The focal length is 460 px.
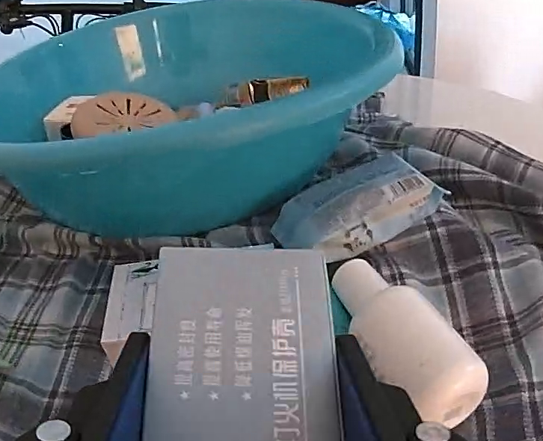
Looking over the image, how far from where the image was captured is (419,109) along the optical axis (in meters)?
0.44

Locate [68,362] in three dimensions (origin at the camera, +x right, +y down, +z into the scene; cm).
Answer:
(-10.4, 7.3, 21.3)

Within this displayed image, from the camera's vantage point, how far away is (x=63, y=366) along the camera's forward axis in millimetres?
210

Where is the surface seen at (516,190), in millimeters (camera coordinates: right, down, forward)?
(160, -20, 269)

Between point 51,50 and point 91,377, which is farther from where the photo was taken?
point 51,50

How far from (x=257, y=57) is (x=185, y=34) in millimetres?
84

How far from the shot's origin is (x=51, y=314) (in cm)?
24.0

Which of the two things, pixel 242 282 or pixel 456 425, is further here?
pixel 456 425

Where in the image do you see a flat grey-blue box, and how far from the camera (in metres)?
[242, 363], 0.108 metres

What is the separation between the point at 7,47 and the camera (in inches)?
44.90

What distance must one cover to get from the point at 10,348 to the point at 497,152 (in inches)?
13.98

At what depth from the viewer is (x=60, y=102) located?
39.9cm

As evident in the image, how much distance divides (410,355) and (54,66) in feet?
1.34

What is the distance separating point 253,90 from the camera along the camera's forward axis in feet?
1.16

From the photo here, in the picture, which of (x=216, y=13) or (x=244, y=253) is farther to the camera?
(x=216, y=13)

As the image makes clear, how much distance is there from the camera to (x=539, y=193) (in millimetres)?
288

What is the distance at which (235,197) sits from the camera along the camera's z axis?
0.26m

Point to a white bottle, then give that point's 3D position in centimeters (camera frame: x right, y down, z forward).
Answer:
(410, 355), at (5.2, 5.0, 16.1)

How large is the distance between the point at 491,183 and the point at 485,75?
1.41 metres
